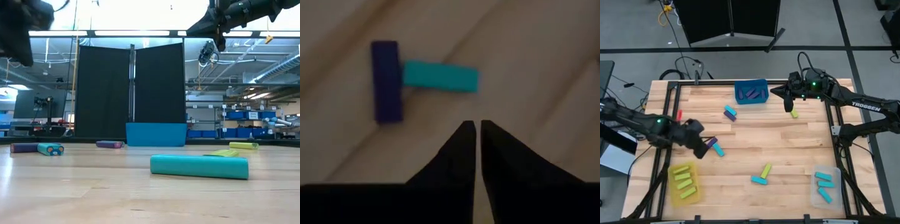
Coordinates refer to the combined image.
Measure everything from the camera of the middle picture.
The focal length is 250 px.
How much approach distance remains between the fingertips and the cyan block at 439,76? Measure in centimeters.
13.3 centimeters.
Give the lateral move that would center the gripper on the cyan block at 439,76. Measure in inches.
1.0 inches to the left.
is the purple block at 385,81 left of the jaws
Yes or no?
yes
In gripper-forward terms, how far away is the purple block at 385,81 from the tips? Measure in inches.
4.6 inches in the pointing direction.
